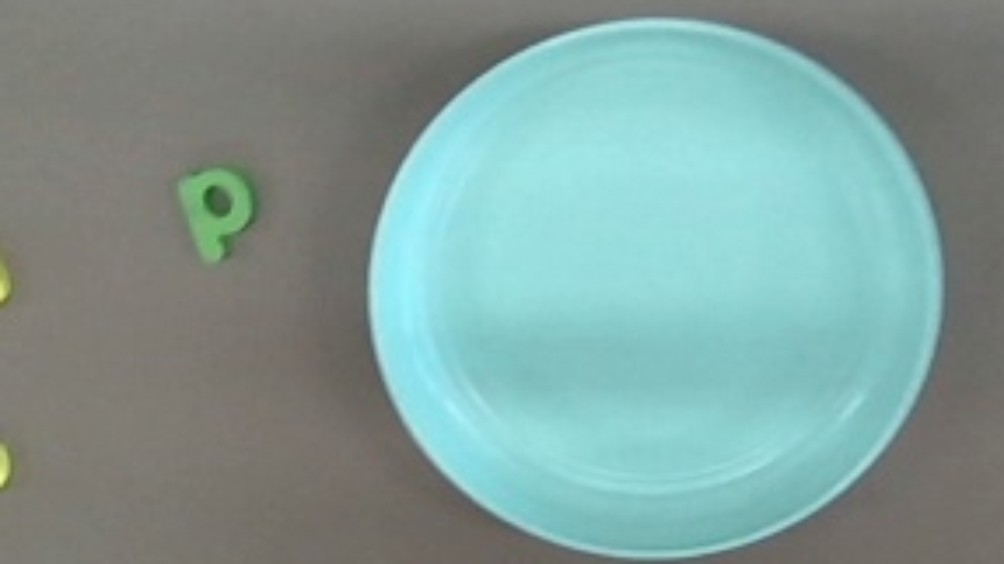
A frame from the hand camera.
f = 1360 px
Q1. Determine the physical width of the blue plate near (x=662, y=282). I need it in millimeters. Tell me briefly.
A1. The physical width of the blue plate near (x=662, y=282) comes out to 198 millimeters.

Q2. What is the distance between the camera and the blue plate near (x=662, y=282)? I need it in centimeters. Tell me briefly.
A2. Relative to the camera, the blue plate near (x=662, y=282) sits at a depth of 48.9 centimeters.

